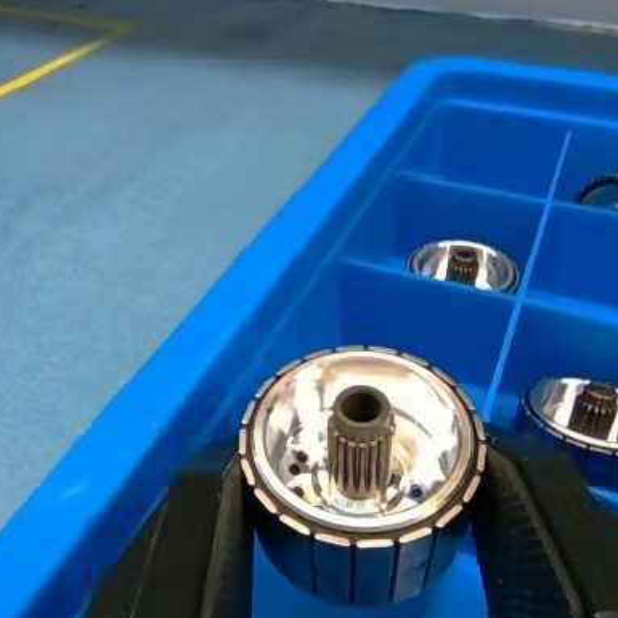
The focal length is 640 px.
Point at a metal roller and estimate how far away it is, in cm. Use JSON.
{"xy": [363, 471], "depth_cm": 8.9}
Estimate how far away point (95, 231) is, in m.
0.294
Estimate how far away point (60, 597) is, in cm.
9.3
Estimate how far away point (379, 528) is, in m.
0.085
